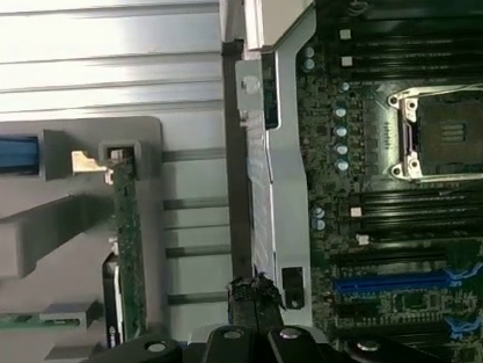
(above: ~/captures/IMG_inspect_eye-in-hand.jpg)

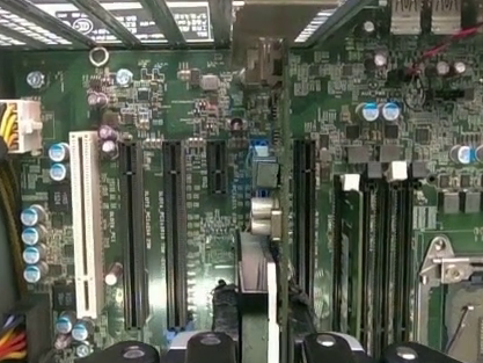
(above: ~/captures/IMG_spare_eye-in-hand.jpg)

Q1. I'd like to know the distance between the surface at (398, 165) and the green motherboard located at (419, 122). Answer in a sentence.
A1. Measured in 3D, the distance from the surface at (398, 165) to the green motherboard located at (419, 122) is 3.1 centimeters.

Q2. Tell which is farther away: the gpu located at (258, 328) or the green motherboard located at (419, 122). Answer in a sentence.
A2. In terms of distance to the camera, between the gpu located at (258, 328) and the green motherboard located at (419, 122) the larger belongs to the green motherboard.

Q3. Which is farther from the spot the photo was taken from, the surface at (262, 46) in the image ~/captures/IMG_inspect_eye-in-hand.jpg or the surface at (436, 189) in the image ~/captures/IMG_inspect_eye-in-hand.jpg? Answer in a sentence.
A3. Between the surface at (262, 46) in the image ~/captures/IMG_inspect_eye-in-hand.jpg and the surface at (436, 189) in the image ~/captures/IMG_inspect_eye-in-hand.jpg, the one lying at greater depth is the surface at (436, 189) in the image ~/captures/IMG_inspect_eye-in-hand.jpg.

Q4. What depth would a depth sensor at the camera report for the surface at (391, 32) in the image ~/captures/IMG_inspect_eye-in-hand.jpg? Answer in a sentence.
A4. The range from the camera to the surface at (391, 32) in the image ~/captures/IMG_inspect_eye-in-hand.jpg is 35.2 centimeters.

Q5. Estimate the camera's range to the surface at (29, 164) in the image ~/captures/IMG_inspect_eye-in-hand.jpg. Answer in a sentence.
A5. The surface at (29, 164) in the image ~/captures/IMG_inspect_eye-in-hand.jpg lies at roughly 31.4 centimeters from the camera.

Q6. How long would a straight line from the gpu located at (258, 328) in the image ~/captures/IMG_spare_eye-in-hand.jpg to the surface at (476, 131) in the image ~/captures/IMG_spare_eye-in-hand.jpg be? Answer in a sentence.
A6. Between the gpu located at (258, 328) in the image ~/captures/IMG_spare_eye-in-hand.jpg and the surface at (476, 131) in the image ~/captures/IMG_spare_eye-in-hand.jpg, the distance is 15.1 centimeters.

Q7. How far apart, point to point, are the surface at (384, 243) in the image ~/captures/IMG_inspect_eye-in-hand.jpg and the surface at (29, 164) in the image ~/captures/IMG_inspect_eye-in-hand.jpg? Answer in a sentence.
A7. The vector from the surface at (384, 243) in the image ~/captures/IMG_inspect_eye-in-hand.jpg to the surface at (29, 164) in the image ~/captures/IMG_inspect_eye-in-hand.jpg has a length of 27.3 centimeters.

